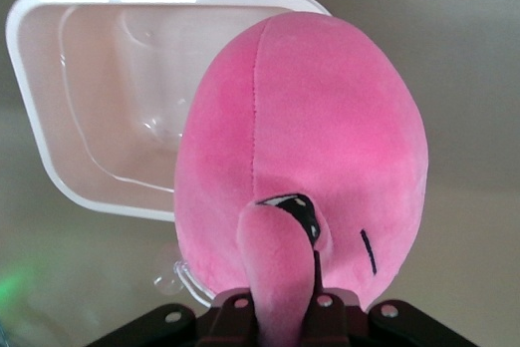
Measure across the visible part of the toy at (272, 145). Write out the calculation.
Actual size ≈ 13.8 cm
Edge pixels: (208, 68), (388, 285)
Apparent size = sqrt((388 - 208)^2 + (285 - 68)^2) = 282 px
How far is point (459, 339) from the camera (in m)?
0.10
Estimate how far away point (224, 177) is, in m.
0.16
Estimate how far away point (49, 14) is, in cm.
37.3
